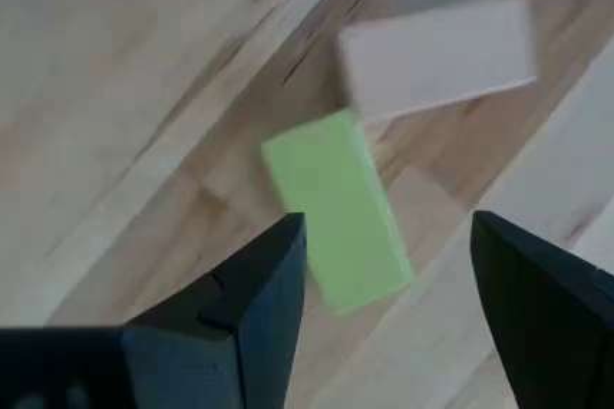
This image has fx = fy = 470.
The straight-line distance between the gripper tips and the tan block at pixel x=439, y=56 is 0.07 metres.
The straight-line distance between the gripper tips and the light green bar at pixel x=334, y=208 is 0.05 metres.
